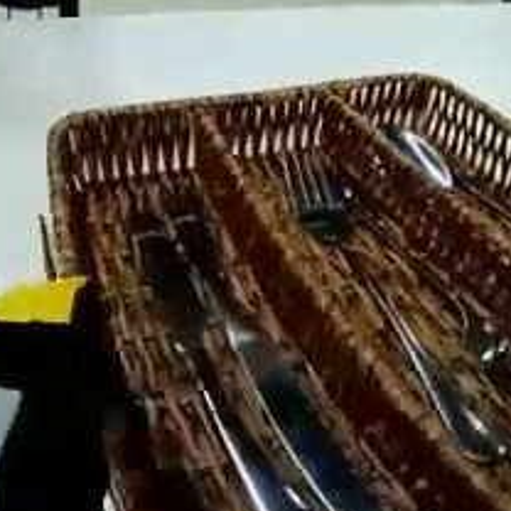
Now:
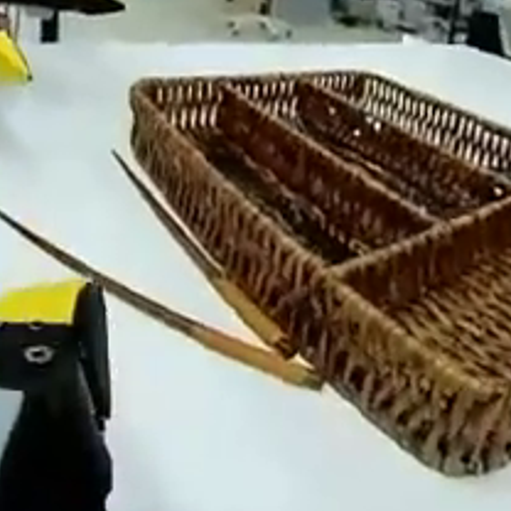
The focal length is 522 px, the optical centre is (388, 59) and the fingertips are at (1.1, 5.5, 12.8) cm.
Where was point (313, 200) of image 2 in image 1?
[295, 344]
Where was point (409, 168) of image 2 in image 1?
[461, 259]
